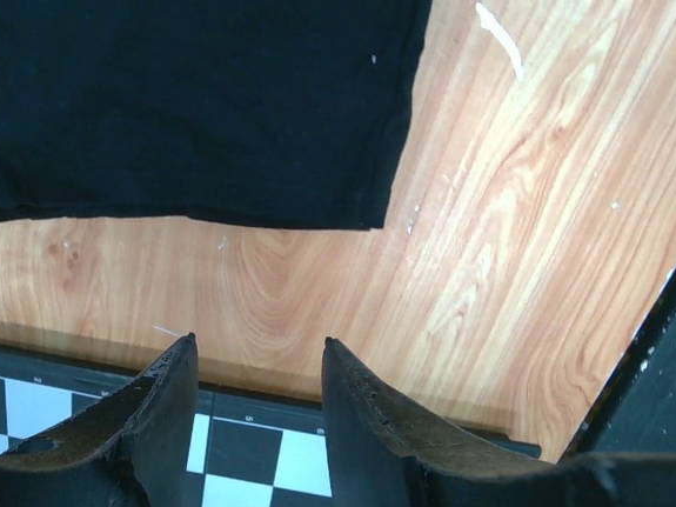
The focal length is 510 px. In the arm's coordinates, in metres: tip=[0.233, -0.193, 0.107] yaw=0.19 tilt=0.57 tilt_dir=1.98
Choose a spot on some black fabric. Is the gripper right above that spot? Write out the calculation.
Black fabric: pixel (215, 111)
Where the gripper would land: (289, 257)
Error right in the picture ~ -0.032 m
Error up in the picture ~ 0.065 m
Picture right, in the arm's axes = (cos(yaw), sin(yaw)) = (cos(0.19), sin(0.19)) = (0.982, 0.189)
Picture up, in the arm's axes = (-sin(yaw), cos(yaw)) = (-0.189, 0.982)
Move = error right * picture right + error up * picture up = -0.032 * (0.982, 0.189) + 0.065 * (-0.189, 0.982) = (-0.044, 0.058) m
Target = tip + move = (0.233, -0.193) + (-0.044, 0.058) = (0.189, -0.135) m
Length of the move = sqrt((-0.044)**2 + 0.058**2) = 0.073 m
Lined up (within 0.02 m)? 0.073 >= 0.02, so no
